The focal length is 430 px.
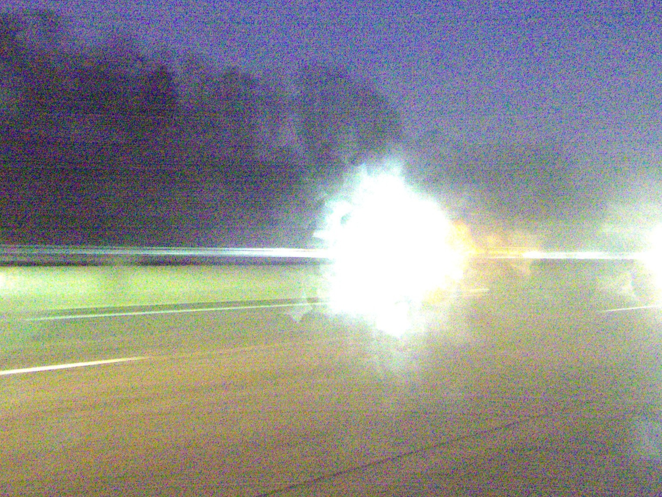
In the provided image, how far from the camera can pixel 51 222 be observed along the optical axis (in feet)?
112

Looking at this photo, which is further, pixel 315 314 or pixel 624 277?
pixel 624 277

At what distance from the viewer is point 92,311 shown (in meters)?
8.65

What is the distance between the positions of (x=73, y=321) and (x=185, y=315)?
6.43 feet

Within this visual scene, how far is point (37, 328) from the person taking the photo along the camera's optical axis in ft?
23.0

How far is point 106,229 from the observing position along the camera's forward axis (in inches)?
1387

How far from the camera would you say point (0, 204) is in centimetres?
3204

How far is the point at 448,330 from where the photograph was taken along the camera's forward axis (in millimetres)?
7843

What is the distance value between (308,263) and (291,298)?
1.22 m

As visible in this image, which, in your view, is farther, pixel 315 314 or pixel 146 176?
pixel 146 176

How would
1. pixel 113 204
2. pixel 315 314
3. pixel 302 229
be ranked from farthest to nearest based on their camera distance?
pixel 302 229 > pixel 113 204 > pixel 315 314

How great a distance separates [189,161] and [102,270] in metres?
33.0

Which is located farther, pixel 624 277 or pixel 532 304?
pixel 624 277

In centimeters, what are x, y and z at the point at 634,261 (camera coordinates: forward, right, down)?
(2411, 1679, 67)

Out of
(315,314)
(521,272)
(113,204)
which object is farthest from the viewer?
(113,204)

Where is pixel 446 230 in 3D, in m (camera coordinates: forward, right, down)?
(33.29, 8.91, -1.38)

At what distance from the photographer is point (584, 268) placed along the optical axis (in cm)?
2091

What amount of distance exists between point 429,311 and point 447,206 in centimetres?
2473

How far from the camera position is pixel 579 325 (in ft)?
28.4

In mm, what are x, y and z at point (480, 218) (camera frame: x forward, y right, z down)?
(35667, 12367, -2350)

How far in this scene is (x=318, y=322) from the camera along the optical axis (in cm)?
807

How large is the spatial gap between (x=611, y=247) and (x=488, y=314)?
80.7ft

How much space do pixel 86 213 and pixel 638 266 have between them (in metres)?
39.9
